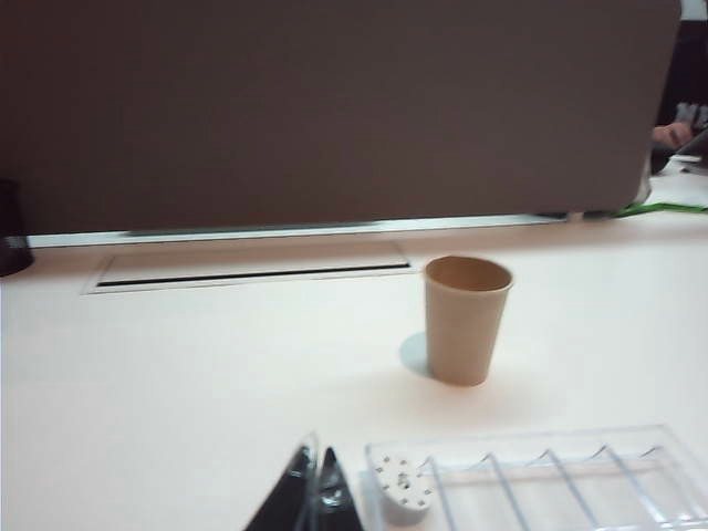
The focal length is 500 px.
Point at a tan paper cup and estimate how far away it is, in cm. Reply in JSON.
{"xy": [454, 342], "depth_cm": 39.6}
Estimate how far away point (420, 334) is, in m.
0.49
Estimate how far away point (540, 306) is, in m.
0.55
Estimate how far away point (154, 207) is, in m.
0.68
